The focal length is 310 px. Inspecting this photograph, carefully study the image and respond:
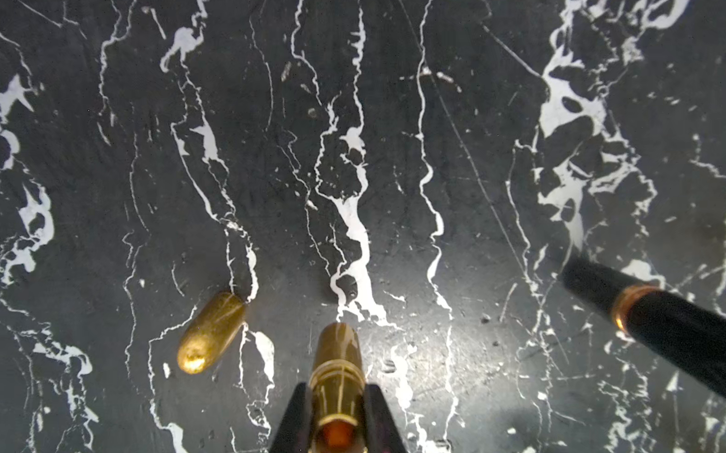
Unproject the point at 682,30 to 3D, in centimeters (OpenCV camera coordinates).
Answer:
(12.8, -7.4, 13.3)

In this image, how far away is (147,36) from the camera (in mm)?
123

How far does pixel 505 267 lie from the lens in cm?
15.1

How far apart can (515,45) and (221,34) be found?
0.121m

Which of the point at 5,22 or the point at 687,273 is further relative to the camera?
the point at 687,273

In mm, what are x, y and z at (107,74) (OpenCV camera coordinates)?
(-110, -61, 125)

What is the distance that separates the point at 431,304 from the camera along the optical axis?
0.503 ft

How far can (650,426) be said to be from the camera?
0.564 ft

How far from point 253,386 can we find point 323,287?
0.065 m

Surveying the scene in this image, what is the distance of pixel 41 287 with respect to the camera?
14.3 centimetres

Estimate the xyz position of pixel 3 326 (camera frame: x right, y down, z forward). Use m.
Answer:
(-0.185, 0.048, 0.146)

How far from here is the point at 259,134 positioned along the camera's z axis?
0.438ft

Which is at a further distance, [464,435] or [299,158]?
[464,435]

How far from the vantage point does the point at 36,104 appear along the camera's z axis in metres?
0.126

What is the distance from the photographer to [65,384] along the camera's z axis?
0.507 feet

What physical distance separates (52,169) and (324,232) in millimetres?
127

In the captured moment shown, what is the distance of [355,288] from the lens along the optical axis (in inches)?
5.91

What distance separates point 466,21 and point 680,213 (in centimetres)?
12.6

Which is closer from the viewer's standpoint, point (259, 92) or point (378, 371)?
point (259, 92)

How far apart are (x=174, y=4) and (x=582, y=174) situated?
18.6 cm

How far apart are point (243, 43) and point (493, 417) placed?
208 mm
